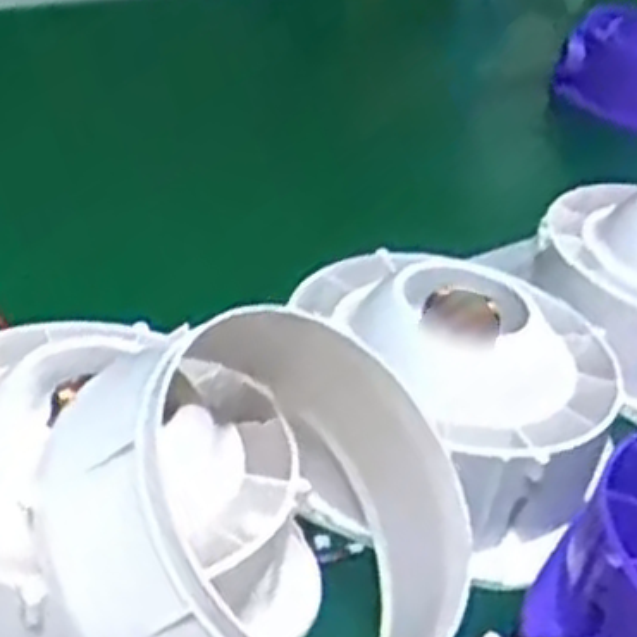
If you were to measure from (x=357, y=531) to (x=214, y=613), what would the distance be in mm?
136

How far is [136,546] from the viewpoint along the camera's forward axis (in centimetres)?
32.4

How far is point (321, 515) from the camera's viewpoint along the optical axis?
0.452 meters

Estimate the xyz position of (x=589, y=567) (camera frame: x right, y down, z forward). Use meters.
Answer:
(0.087, 0.080, 0.410)

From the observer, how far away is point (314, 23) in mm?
1433

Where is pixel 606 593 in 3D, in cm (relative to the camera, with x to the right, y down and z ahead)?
(8.9, 8.4, 39.4)

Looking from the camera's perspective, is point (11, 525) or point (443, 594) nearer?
point (11, 525)

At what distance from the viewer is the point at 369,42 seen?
1.393m

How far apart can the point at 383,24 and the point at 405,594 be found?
3.416 ft

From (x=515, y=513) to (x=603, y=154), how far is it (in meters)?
0.510

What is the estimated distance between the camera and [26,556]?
0.344 meters

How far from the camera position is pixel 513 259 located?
593 mm

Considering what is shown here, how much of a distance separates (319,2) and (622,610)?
1.115 meters

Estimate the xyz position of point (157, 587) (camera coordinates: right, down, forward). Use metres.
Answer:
(-0.041, 0.068, 0.321)

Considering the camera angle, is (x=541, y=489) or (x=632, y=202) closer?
(x=541, y=489)

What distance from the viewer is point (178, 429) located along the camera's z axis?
1.246 feet

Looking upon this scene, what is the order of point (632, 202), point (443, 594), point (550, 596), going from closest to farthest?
1. point (443, 594)
2. point (550, 596)
3. point (632, 202)

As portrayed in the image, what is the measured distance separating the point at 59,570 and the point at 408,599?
118mm

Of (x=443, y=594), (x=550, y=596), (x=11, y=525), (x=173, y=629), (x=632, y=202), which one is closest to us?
(x=173, y=629)

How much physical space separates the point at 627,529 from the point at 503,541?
0.191ft

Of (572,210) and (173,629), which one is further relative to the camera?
(572,210)

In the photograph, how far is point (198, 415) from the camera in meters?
0.394

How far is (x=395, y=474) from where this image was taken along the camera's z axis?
16.07 inches
